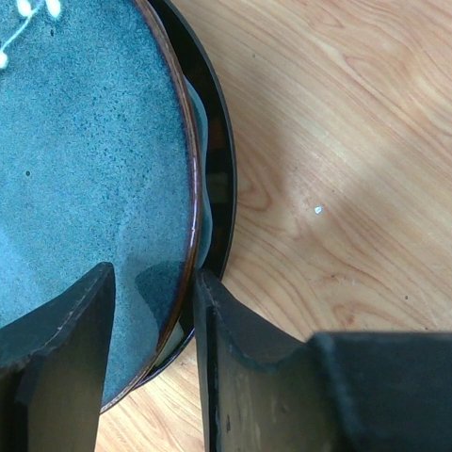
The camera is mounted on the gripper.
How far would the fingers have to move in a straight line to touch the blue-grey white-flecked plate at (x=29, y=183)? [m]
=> 0.075 m.
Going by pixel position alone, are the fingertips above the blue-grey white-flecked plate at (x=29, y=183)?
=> No.
